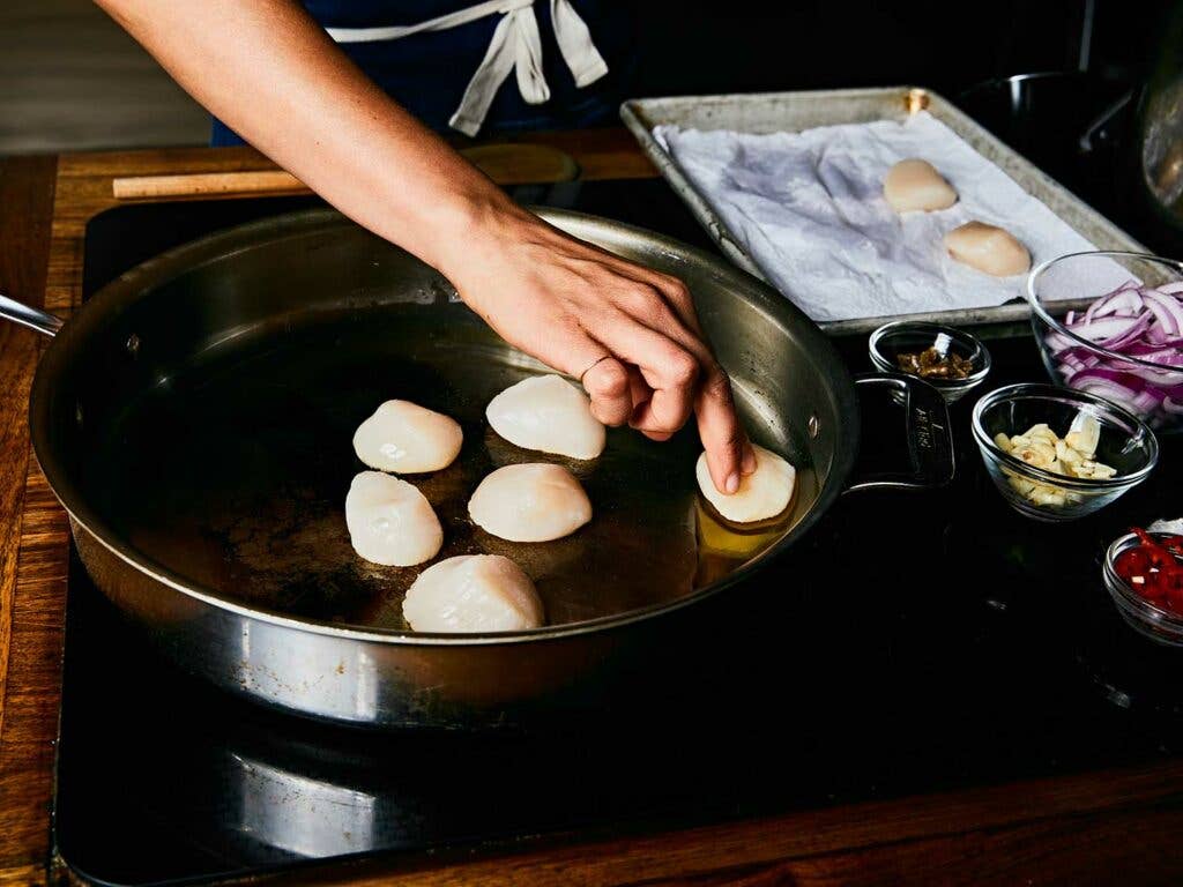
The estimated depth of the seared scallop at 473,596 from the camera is 613 mm.
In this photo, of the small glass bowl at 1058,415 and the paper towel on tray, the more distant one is the paper towel on tray.
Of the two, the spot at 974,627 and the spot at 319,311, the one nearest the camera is the spot at 974,627.
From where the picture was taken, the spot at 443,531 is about 668 mm away.
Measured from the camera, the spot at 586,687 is 563 mm away.
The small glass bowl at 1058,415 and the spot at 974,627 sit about 127 mm from each other.
